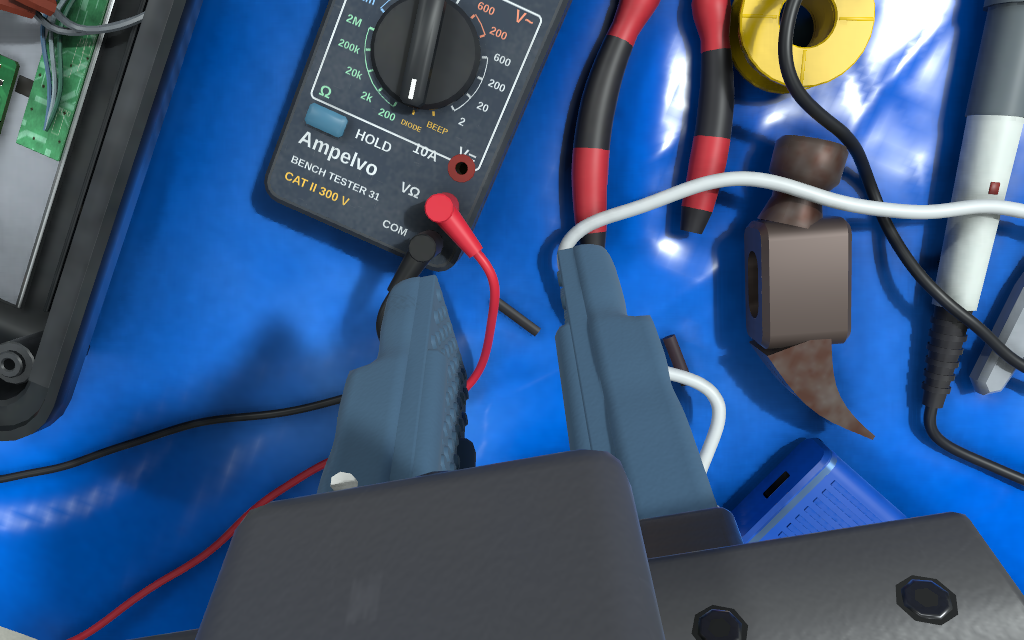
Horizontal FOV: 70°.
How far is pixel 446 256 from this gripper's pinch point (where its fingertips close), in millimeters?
91

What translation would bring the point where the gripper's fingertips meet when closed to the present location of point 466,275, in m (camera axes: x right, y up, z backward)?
(-0.016, 0.016, -0.114)

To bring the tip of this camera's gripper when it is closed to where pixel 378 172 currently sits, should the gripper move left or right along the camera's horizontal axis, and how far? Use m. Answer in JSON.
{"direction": "left", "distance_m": 0.044}

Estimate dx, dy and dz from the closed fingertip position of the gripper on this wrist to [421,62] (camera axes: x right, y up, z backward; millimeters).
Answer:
(-27, 78, -65)

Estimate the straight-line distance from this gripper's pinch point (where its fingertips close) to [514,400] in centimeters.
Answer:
12.6

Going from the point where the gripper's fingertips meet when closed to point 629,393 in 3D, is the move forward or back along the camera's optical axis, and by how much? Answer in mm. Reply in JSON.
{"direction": "back", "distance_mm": 51}

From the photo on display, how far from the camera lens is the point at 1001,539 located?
0.935ft

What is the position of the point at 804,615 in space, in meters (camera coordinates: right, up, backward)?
(0.026, -0.026, -0.064)

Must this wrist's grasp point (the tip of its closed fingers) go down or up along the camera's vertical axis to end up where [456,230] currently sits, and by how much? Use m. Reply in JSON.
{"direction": "up", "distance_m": 0.027}

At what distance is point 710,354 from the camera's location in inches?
10.81

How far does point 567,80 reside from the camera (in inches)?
10.15

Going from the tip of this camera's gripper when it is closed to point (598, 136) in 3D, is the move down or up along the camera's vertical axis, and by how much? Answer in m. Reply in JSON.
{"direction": "up", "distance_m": 0.062}

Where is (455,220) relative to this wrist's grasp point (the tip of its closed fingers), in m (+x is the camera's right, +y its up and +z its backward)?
(-0.017, 0.030, -0.068)

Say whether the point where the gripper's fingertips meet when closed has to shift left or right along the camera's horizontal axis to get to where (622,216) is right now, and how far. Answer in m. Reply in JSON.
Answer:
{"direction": "right", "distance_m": 0.038}

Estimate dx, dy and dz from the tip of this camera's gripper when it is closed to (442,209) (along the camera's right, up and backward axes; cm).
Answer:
(-2.1, 3.3, -6.6)

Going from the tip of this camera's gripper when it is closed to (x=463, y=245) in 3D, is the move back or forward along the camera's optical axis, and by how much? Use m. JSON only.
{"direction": "forward", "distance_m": 0.070}

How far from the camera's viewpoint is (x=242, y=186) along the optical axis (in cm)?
26.8

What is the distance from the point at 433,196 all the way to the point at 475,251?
2.1cm
